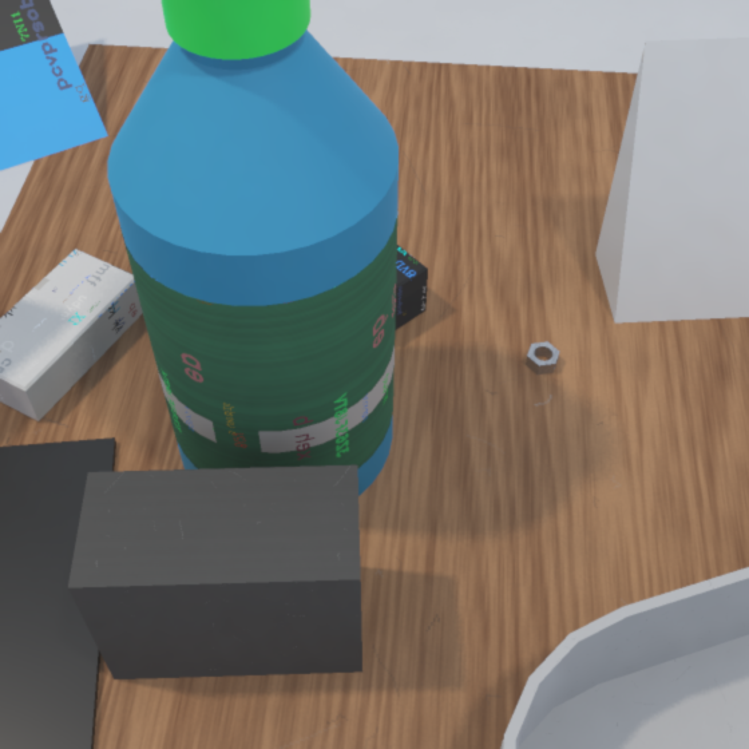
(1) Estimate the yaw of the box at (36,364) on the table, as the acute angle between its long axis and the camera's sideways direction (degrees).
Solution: 60
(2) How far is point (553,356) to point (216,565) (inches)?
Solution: 5.8
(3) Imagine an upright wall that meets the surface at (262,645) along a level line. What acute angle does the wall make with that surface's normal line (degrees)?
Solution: 90
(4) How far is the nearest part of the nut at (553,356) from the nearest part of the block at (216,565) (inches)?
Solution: 3.6
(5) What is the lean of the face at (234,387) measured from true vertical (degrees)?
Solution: 0
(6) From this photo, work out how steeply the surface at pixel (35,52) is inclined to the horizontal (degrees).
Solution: 38
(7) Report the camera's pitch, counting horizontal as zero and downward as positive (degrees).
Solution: 51
